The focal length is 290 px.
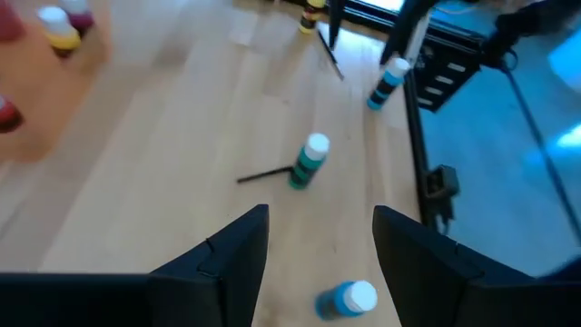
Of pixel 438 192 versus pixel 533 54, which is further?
pixel 533 54

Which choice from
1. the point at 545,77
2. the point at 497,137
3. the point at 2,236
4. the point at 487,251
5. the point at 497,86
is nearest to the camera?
the point at 2,236

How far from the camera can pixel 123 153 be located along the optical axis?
390mm

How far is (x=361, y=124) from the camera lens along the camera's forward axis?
531 millimetres

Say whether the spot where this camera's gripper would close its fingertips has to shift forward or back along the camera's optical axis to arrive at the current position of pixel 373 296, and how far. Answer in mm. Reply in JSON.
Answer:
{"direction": "forward", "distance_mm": 170}

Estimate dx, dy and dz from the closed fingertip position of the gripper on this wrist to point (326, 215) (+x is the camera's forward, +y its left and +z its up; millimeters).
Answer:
(312, -37, -51)

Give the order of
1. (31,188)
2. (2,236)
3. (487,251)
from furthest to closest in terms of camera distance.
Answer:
(487,251)
(31,188)
(2,236)

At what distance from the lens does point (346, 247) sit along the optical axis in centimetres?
40.5

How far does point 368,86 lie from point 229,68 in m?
0.27

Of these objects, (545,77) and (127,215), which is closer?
(127,215)

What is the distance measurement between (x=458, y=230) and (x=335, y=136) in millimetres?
1327

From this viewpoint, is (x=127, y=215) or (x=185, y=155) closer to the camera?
(x=127, y=215)

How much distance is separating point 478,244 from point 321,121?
141.3 centimetres

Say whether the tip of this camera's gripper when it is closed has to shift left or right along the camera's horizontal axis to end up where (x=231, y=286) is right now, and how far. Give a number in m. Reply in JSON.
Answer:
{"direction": "left", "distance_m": 0.023}

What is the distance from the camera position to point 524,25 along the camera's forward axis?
648 mm

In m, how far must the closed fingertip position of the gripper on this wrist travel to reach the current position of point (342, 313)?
0.23

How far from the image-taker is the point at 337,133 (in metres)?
0.51

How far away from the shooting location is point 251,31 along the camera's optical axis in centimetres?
58.3

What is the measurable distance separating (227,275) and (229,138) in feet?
1.30

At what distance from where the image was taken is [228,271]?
0.06 meters

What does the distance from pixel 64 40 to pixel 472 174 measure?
6.356 ft

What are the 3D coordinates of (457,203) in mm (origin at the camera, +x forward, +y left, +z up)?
(1590, -892, -204)

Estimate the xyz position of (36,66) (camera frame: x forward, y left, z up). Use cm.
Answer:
(42.1, 37.2, 14.4)

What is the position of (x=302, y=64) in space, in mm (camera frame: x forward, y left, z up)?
(572, -19, 198)

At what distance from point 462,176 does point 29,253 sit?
189.0cm

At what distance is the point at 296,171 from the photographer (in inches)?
15.88

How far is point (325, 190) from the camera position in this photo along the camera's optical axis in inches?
17.42
